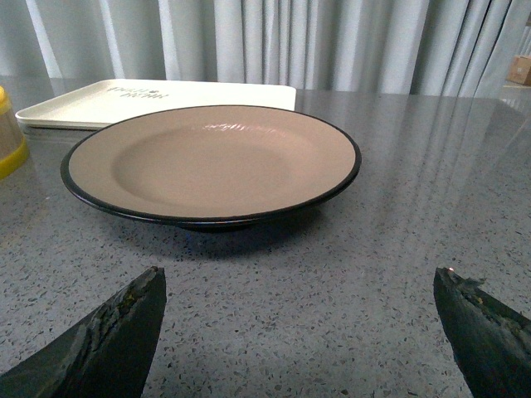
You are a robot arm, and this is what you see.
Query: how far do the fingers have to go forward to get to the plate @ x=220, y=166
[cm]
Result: 19.7
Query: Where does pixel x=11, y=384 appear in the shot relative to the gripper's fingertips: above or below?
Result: below
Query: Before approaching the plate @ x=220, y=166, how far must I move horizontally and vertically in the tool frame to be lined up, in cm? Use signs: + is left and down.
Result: [+5.0, +5.0]
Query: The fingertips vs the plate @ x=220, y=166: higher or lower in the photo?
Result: lower
